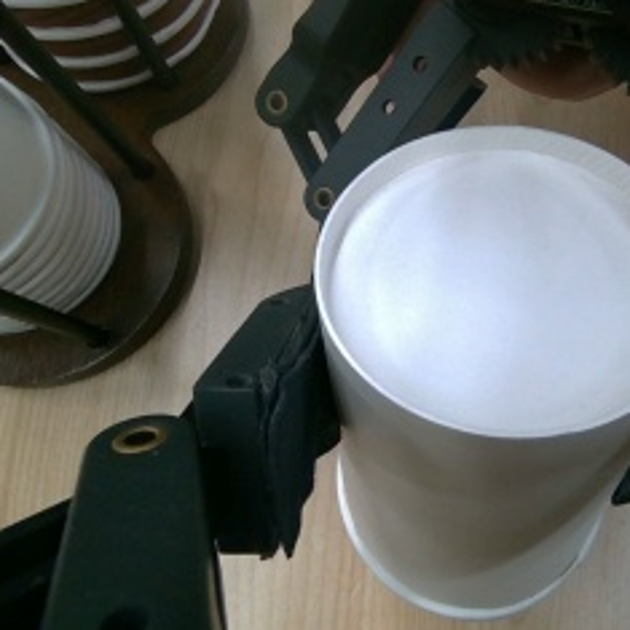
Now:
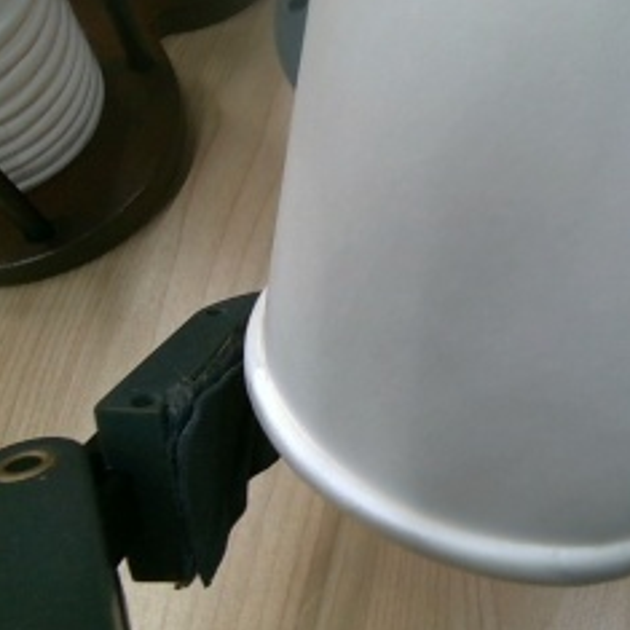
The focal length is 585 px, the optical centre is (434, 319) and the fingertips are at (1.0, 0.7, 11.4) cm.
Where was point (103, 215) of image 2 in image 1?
[141, 315]
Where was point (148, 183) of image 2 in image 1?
[175, 269]
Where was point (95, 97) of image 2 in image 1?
[114, 220]
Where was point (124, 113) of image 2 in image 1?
[138, 219]
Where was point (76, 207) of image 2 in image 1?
[121, 310]
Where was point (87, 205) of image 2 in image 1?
[129, 305]
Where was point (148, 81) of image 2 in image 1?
[152, 186]
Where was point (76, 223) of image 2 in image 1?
[124, 323]
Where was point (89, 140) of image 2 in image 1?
[116, 255]
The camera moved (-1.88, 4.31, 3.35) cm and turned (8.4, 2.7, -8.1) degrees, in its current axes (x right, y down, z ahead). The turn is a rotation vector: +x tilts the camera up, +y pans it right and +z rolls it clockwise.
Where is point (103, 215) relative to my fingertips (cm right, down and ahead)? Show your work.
Same point in image 1: (141, 315)
Lens distortion: small
Corrected for the turn = (141, 315) rotated by (-8.4, -2.7, 8.1) degrees = (102, 357)
Disparity in y = 357 - 215 = 142 px
Pixels from centre = 357 - 319 = 38 px
Depth = (focal length · move down - pixels from centre · move ahead) / disparity = (585 · 4.31 - 38 · 3.35) / 142 = (2521.35 - 127.3) / 142 = 2394.05 / 142 = 16.9 cm
Right of the camera = (x - centre x) · depth / focal length = (103 - 434) · 16.9 / 585 = -9.6 cm
Down from the camera = (y - centre y) · depth / focal length = (215 - 319) · 16.9 / 585 = -3.0 cm
From the fingertips = (right, down, depth) - fingertips = (-9.6, -3.0, 16.9) - (1.0, 0.7, 11.4) = (-10.6, -3.7, 5.5) cm
Is that point where the fingertips would close? no
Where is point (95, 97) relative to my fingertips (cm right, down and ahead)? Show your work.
Same point in image 1: (114, 220)
Lens distortion: small
Corrected for the turn = (114, 220) rotated by (-8.4, -2.7, 8.1) degrees = (95, 259)
Disparity in y = 259 - 97 = 162 px
Pixels from centre = 259 - 319 = -60 px
Depth = (focal length · move down - pixels from centre · move ahead) / disparity = (585 · 4.31 - (-60) · 3.35) / 162 = (2521.35 - (-201)) / 162 = 2722.35 / 162 = 16.8 cm
Right of the camera ≈ -9.9 cm
Down from the camera ≈ -6.4 cm
From the fingertips = (right, down, depth) - fingertips = (-9.9, -6.4, 16.8) - (1.0, 0.7, 11.4) = (-10.9, -7.1, 5.4) cm
Is that point where the fingertips would close? no
